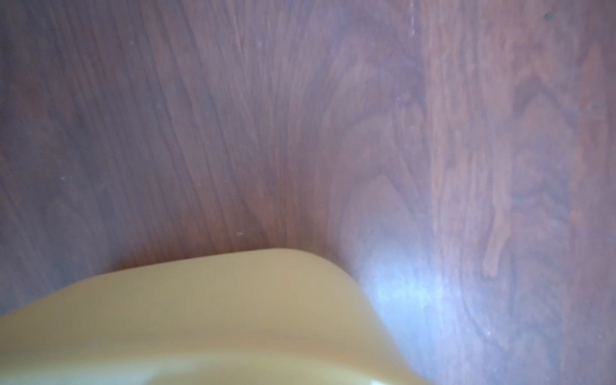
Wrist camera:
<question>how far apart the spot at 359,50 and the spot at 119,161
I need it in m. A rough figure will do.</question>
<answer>approximately 0.11 metres</answer>
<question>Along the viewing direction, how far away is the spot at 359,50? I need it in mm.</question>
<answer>approximately 82 millimetres</answer>
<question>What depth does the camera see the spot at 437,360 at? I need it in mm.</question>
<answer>approximately 105 millimetres</answer>
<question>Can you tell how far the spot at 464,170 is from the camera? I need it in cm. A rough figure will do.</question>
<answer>approximately 9 centimetres</answer>
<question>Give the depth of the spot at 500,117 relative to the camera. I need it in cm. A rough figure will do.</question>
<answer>approximately 9 centimetres</answer>
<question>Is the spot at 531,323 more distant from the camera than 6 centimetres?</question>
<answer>yes</answer>
